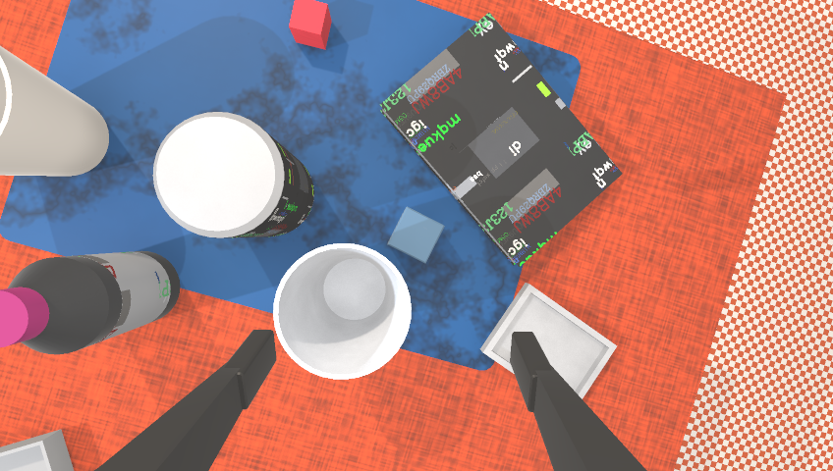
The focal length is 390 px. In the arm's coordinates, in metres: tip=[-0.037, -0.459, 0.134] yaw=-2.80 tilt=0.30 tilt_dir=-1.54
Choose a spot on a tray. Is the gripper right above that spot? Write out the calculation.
Tray: at (555, 337)
Where the gripper would land: (387, 285)
Gap right in the picture ≈ 0.152 m
Gap up in the picture ≈ -0.049 m
Picture right, in the arm's axes = (cos(yaw), sin(yaw)) = (cos(-2.80), sin(-2.80)) = (-0.942, -0.335)
Picture up, in the arm's axes = (-sin(yaw), cos(yaw)) = (0.335, -0.942)
Move = gap right × picture right + gap up × picture up = 0.152 × (-0.942, -0.335) + (-0.049) × (0.335, -0.942) = (-0.160, -0.005) m
Target = tip + move = (-0.037, -0.459) + (-0.160, -0.005) = (-0.197, -0.464) m
Distance to move = √((-0.160)² + (-0.005)²) = 0.160 m
Lined up (within 0.02 m)? 0.160 ≥ 0.02, so no
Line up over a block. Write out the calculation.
Block: at (416, 235)
Where the gripper would land: (387, 285)
Gap right in the picture ≈ 0.022 m
Gap up in the picture ≈ 0.042 m
Picture right, in the arm's axes = (cos(yaw), sin(yaw)) = (cos(-2.80), sin(-2.80)) = (-0.942, -0.335)
Picture up, in the arm's axes = (-sin(yaw), cos(yaw)) = (0.335, -0.942)
Move = gap right × picture right + gap up × picture up = 0.022 × (-0.942, -0.335) + 0.042 × (0.335, -0.942) = (-0.007, -0.047) m
Target = tip + move = (-0.037, -0.459) + (-0.007, -0.047) = (-0.044, -0.506) m
Distance to move = √((-0.007)² + (-0.047)²) = 0.048 m
Lined up before the move (within 0.02 m)? 0.048 ≥ 0.02, so no
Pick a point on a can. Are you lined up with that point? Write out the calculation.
Can: at (230, 179)
Where the gripper would land: (387, 285)
Gap right in the picture ≈ -0.092 m
Gap up in the picture ≈ 0.074 m
Picture right, in the arm's axes = (cos(yaw), sin(yaw)) = (cos(-2.80), sin(-2.80)) = (-0.942, -0.335)
Picture up, in the arm's axes = (-sin(yaw), cos(yaw)) = (0.335, -0.942)
Move = gap right × picture right + gap up × picture up = -0.092 × (-0.942, -0.335) + 0.074 × (0.335, -0.942) = (0.111, -0.039) m
Target = tip + move = (-0.037, -0.459) + (0.111, -0.039) = (0.074, -0.498) m
Distance to move = √(0.111² + (-0.039)²) = 0.118 m
Lined up (within 0.02 m)? 0.118 ≥ 0.02, so no
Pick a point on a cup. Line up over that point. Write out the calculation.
Cup: at (342, 311)
Where the gripper would land: (387, 285)
Gap right in the picture ≈ -0.038 m
Gap up in the picture ≈ -0.025 m
Picture right, in the arm's axes = (cos(yaw), sin(yaw)) = (cos(-2.80), sin(-2.80)) = (-0.942, -0.335)
Picture up, in the arm's axes = (-sin(yaw), cos(yaw)) = (0.335, -0.942)
Move = gap right × picture right + gap up × picture up = -0.038 × (-0.942, -0.335) + (-0.025) × (0.335, -0.942) = (0.027, 0.036) m
Target = tip + move = (-0.037, -0.459) + (0.027, 0.036) = (-0.010, -0.423) m
Distance to move = √(0.027² + 0.036²) = 0.045 m
Lined up before the move (within 0.02 m)? 0.045 ≥ 0.02, so no
